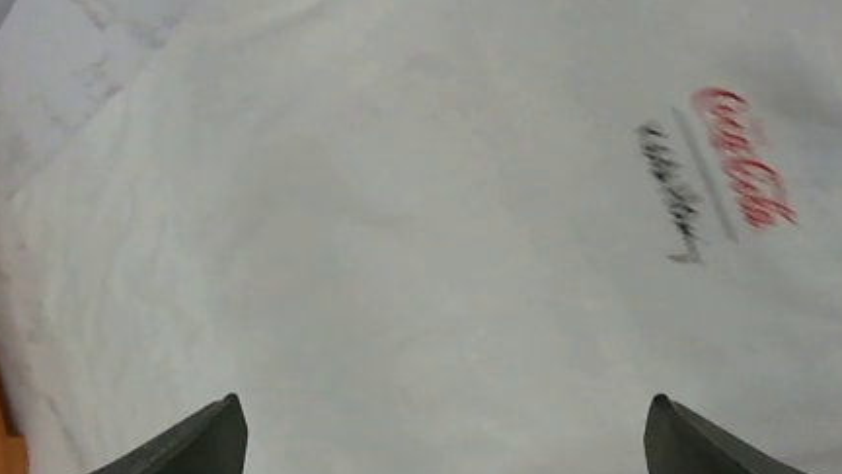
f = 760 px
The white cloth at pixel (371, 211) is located 28.8 cm from the end effector's fingertips.
